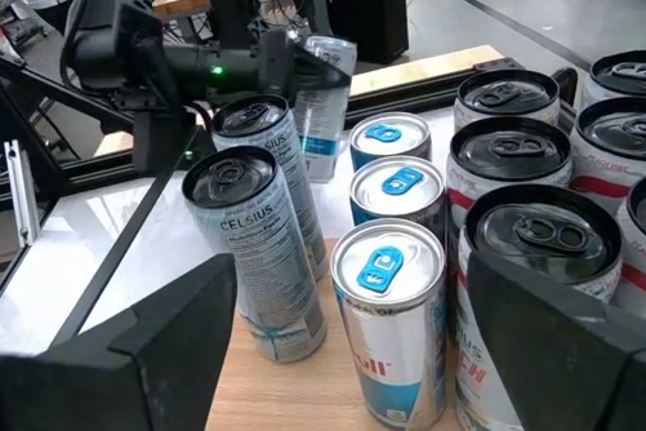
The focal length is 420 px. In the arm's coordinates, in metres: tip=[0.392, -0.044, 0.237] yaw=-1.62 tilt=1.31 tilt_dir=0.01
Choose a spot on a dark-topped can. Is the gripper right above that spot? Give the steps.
Dark-topped can: at (640, 136)
Where the gripper would land: (377, 376)
Offset right in the picture ≈ 0.134 m
Offset up in the picture ≈ 0.097 m
Picture right, in the arm's axes = (cos(yaw), sin(yaw)) = (cos(-1.62), sin(-1.62)) = (-0.049, -0.999)
Picture up, in the arm's axes = (-sin(yaw), cos(yaw)) = (0.999, -0.049)
Move = offset right · picture right + offset up · picture up = 0.134 · (-0.049, -0.999) + 0.097 · (0.999, -0.049) = (0.090, -0.139) m
New position = tip + move = (0.392, -0.044) + (0.090, -0.139) = (0.482, -0.183) m
Distance to move = √(0.090² + (-0.139)²) = 0.166 m
Lined up (within 0.02 m)? 0.166 ≥ 0.02, so no
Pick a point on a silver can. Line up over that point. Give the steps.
Silver can: at (387, 258)
Where the gripper would land: (377, 376)
Offset right in the picture ≈ 0.011 m
Offset up in the picture ≈ 0.067 m
Picture right, in the arm's axes = (cos(yaw), sin(yaw)) = (cos(-1.62), sin(-1.62)) = (-0.049, -0.999)
Picture up, in the arm's axes = (-sin(yaw), cos(yaw)) = (0.999, -0.049)
Move = offset right · picture right + offset up · picture up = 0.011 · (-0.049, -0.999) + 0.067 · (0.999, -0.049) = (0.066, -0.014) m
New position = tip + move = (0.392, -0.044) + (0.066, -0.014) = (0.458, -0.058) m
Distance to move = √(0.066² + (-0.014)²) = 0.067 m
Already lined up (within 0.02 m)? 0.067 ≥ 0.02, so no
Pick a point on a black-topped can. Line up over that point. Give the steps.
Black-topped can: at (511, 92)
Where the gripper would land: (377, 376)
Offset right in the picture ≈ 0.101 m
Offset up in the picture ≈ 0.165 m
Picture right, in the arm's axes = (cos(yaw), sin(yaw)) = (cos(-1.62), sin(-1.62)) = (-0.049, -0.999)
Picture up, in the arm's axes = (-sin(yaw), cos(yaw)) = (0.999, -0.049)
Move = offset right · picture right + offset up · picture up = 0.101 · (-0.049, -0.999) + 0.165 · (0.999, -0.049) = (0.160, -0.109) m
New position = tip + move = (0.392, -0.044) + (0.160, -0.109) = (0.552, -0.153) m
Distance to move = √(0.160² + (-0.109)²) = 0.194 m
Already lined up (within 0.02 m)? 0.194 ≥ 0.02, so no
